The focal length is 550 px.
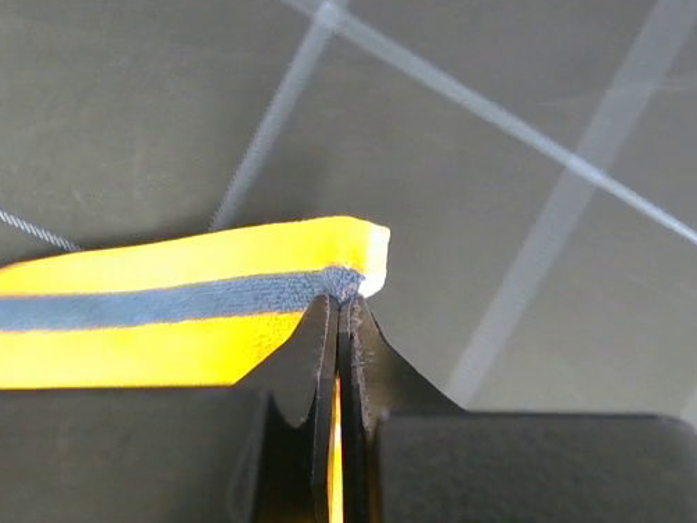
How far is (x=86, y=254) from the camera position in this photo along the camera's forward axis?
17.8 cm

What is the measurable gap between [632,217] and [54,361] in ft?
0.70

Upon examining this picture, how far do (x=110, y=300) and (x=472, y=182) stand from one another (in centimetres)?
13.1

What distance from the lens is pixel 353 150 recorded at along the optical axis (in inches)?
7.45

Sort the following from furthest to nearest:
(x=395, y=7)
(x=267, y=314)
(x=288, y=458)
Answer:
(x=395, y=7)
(x=267, y=314)
(x=288, y=458)

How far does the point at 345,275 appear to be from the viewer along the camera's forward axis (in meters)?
0.15

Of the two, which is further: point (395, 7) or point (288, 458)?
point (395, 7)

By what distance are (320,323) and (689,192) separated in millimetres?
174

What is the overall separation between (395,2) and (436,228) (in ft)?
0.26

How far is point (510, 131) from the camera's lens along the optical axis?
196 millimetres

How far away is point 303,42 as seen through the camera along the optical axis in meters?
0.18

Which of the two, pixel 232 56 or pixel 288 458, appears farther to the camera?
pixel 232 56

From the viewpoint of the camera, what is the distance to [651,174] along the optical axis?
20.8 centimetres

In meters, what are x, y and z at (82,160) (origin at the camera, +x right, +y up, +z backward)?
(-0.087, 0.033, -0.177)

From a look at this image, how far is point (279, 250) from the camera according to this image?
6.45 inches

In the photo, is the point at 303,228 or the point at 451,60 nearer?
the point at 303,228

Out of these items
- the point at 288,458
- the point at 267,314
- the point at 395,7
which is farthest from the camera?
the point at 395,7

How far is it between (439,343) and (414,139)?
3.05 inches

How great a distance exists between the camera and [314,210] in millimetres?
192

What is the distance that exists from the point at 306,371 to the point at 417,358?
0.12 m

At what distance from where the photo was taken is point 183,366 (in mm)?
167

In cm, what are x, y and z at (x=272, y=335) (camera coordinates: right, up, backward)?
(-2.2, -2.1, -15.9)

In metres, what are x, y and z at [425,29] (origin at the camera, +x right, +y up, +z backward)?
(0.026, 0.080, -0.184)
